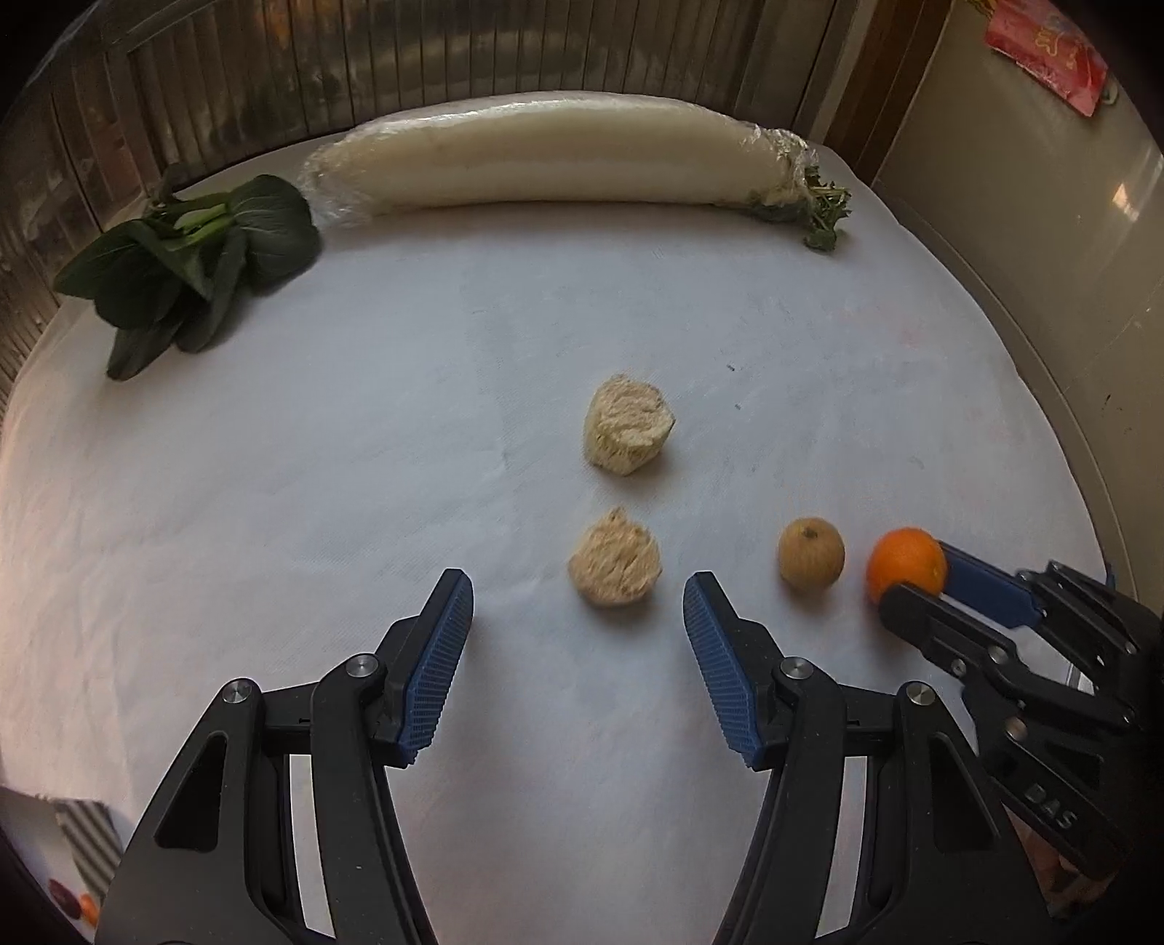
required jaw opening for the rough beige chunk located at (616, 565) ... 1.0 inches
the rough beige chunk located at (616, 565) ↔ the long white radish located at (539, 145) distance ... 8.1 inches
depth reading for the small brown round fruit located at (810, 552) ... 5.1 inches
